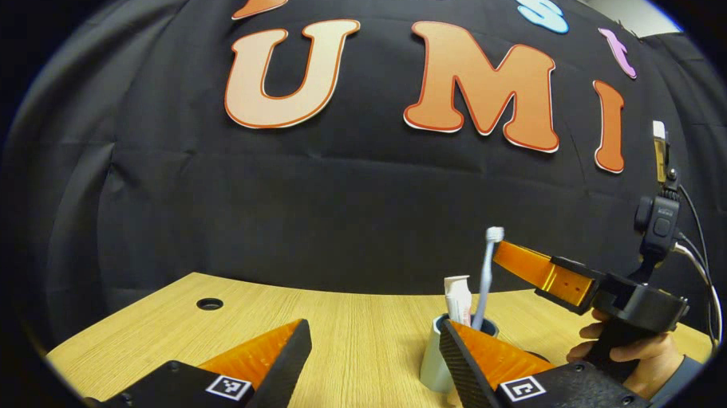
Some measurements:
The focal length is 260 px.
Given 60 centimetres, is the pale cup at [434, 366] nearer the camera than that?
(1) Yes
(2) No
(1) Yes

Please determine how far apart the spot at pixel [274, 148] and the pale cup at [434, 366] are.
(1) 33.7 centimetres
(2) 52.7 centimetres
(2) 52.7 centimetres

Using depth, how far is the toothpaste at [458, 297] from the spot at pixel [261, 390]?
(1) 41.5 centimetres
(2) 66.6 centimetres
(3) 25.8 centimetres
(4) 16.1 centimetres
(3) 25.8 centimetres

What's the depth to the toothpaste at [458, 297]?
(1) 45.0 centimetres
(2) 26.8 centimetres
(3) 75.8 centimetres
(2) 26.8 centimetres

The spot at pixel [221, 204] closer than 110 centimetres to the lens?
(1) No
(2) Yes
(2) Yes

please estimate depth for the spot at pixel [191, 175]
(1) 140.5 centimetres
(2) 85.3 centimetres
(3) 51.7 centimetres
(3) 51.7 centimetres

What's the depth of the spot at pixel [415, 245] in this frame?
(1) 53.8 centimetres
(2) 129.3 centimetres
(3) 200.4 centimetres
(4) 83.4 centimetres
(1) 53.8 centimetres

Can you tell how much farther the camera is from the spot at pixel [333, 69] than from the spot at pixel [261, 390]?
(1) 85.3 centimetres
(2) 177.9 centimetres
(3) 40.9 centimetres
(3) 40.9 centimetres

